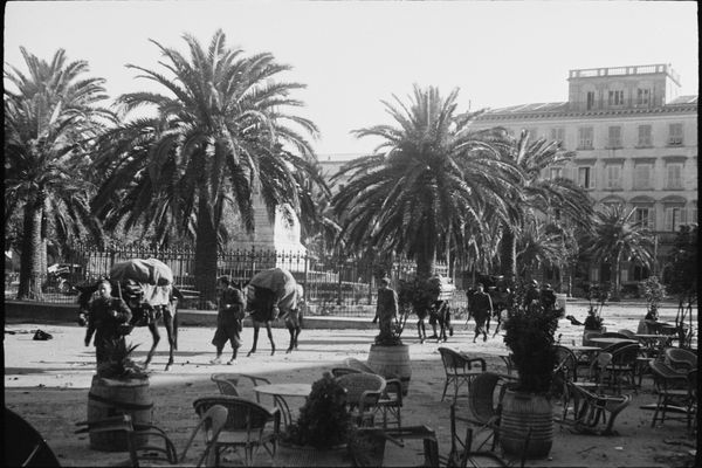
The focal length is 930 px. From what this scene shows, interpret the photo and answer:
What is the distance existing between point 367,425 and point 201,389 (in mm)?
5276

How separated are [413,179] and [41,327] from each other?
1062 centimetres

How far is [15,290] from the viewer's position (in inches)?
1660

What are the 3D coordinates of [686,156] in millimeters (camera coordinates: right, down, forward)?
(27192, -6312, 75625)

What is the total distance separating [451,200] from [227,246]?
1125 cm

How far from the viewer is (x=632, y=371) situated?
44.7 feet

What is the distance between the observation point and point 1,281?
508 cm

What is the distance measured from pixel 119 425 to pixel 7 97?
22.6 metres

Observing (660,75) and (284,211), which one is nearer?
(284,211)

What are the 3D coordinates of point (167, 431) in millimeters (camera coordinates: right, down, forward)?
(-1894, 2039, 9641)

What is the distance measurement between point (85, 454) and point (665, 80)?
2982 inches

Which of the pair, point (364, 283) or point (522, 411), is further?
point (364, 283)

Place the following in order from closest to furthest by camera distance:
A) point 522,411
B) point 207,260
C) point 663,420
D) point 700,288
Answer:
point 700,288 < point 522,411 < point 663,420 < point 207,260

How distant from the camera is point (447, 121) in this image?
27281 mm

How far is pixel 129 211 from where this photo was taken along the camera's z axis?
26.7 metres

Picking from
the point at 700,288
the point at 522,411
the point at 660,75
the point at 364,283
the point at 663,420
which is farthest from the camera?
the point at 660,75

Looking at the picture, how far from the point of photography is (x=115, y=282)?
1381cm

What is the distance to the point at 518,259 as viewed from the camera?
58438 millimetres

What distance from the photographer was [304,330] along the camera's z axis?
84.1ft

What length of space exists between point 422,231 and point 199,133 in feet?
23.1

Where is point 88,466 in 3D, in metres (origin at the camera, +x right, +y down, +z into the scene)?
(-2.21, 1.95, 7.83)

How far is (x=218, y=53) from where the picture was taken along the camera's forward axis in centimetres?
2528

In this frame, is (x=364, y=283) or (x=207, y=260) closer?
(x=207, y=260)
